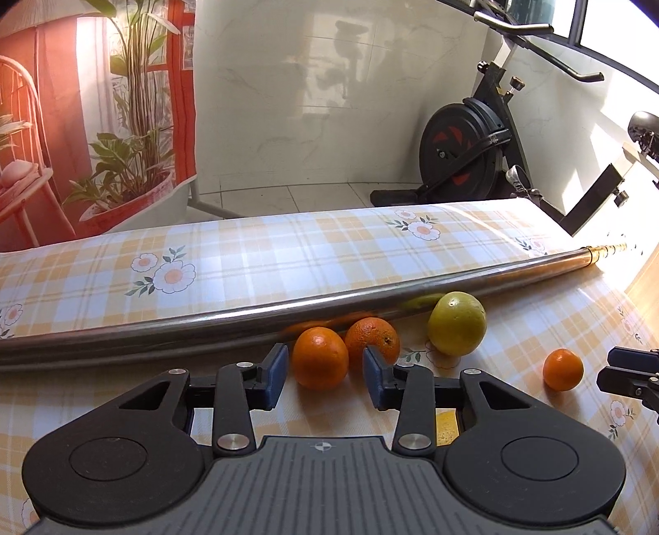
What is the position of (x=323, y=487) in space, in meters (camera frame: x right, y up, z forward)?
(0.000, -0.039, 0.048)

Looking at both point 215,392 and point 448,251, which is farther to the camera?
point 448,251

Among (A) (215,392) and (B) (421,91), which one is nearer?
(A) (215,392)

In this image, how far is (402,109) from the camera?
1245 mm

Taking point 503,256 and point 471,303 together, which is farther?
point 503,256

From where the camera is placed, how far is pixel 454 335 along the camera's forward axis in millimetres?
200

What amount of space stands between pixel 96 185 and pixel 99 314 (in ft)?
2.129

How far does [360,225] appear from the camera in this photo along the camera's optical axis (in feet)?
1.105

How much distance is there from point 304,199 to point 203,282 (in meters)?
1.117

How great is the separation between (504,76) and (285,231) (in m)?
1.111

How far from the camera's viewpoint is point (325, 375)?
0.177 m

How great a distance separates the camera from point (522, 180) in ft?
2.233

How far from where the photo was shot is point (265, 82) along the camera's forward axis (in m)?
0.989

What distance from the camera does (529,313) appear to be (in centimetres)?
26.3

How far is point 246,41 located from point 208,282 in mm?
1068

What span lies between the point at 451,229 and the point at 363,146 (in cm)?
112.7

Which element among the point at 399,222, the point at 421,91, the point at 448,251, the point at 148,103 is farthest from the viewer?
the point at 421,91

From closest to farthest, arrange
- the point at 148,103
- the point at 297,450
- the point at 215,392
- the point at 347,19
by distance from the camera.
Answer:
the point at 297,450 → the point at 215,392 → the point at 148,103 → the point at 347,19

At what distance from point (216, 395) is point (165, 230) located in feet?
0.891

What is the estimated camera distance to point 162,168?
0.801 m

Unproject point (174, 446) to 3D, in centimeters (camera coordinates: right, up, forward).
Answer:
(-3.3, -3.7, 5.4)

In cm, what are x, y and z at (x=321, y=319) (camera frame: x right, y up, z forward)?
(-0.2, -2.7, 20.3)

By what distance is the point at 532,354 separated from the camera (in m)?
0.227
